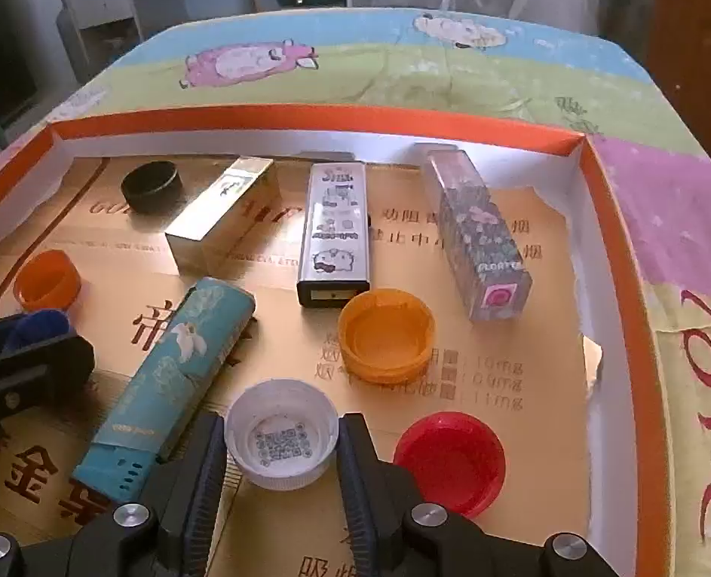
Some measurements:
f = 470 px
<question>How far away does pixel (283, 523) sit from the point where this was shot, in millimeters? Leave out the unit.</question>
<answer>114</answer>
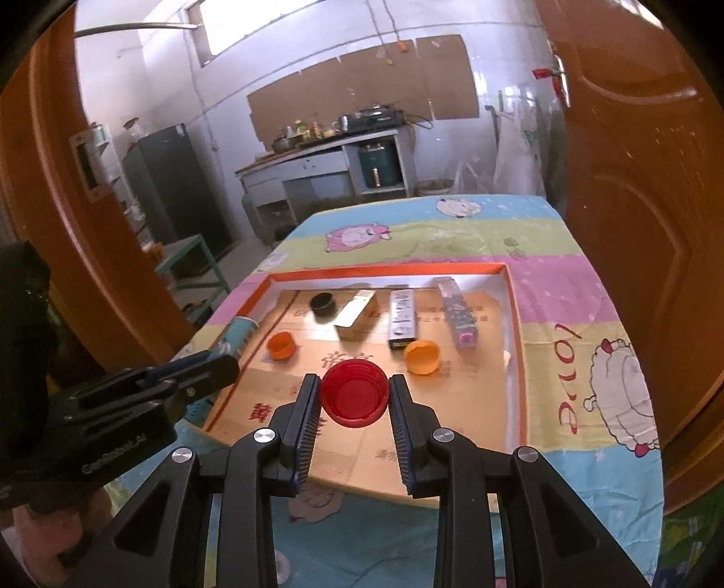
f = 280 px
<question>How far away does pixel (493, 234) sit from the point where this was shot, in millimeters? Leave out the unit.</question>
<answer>370</answer>
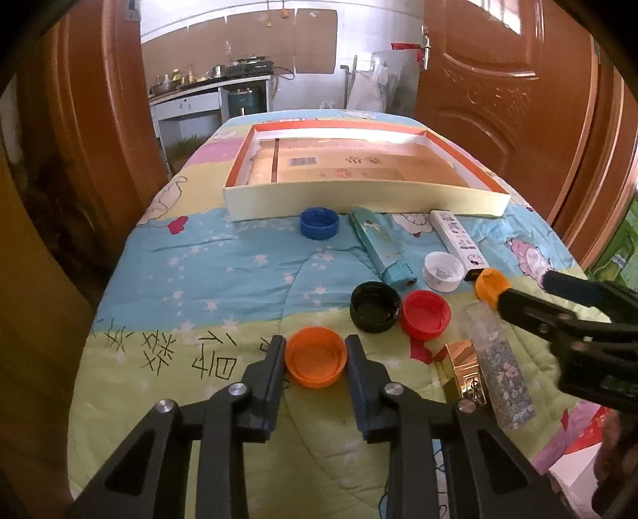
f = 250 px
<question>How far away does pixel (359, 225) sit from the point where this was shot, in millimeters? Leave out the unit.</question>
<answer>186</answer>
